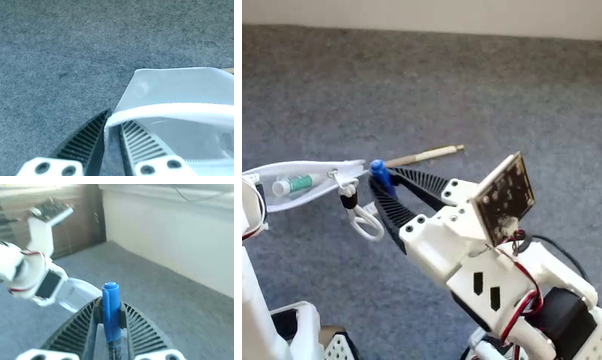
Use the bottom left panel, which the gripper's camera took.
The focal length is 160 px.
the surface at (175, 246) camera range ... 550 millimetres
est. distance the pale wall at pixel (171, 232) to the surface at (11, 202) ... 555 millimetres
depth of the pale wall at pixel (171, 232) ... 535 millimetres
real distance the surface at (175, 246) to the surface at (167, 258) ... 61 millimetres
